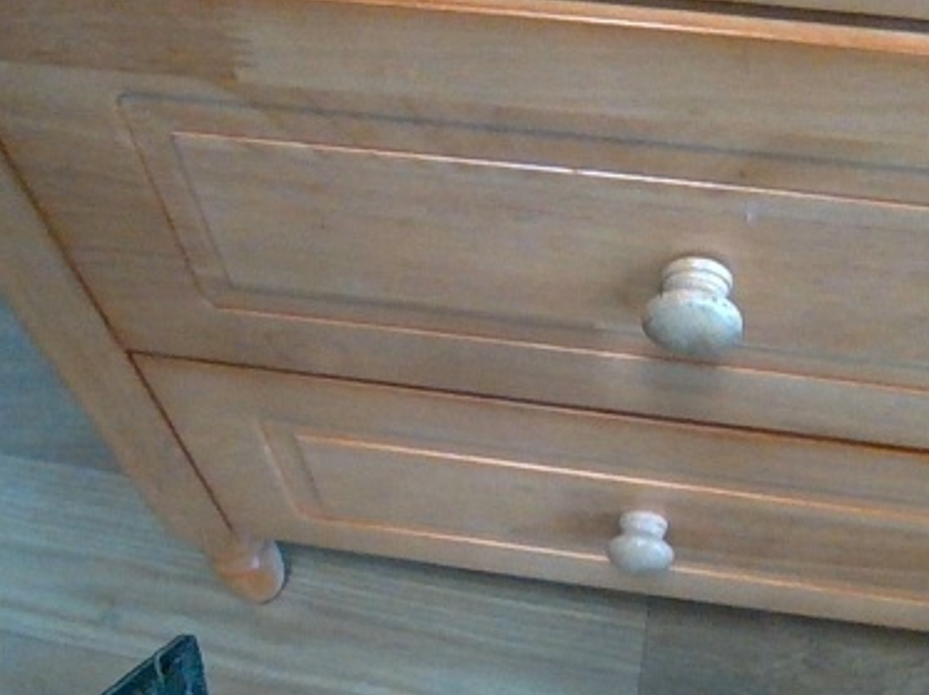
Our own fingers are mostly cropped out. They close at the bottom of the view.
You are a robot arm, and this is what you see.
How far would my fingertips travel in a straight line to get to the round wooden knob at (693, 317)?
A) 10.2 cm
B) 15.7 cm
Answer:
B)
Left or right of the gripper: the drawer at (481, 484)?
A) left
B) right
Answer:
A)
What's the approach distance from the fingertips to the drawer at (481, 484)?
A) 54.3 cm
B) 25.0 cm
Answer:
B)
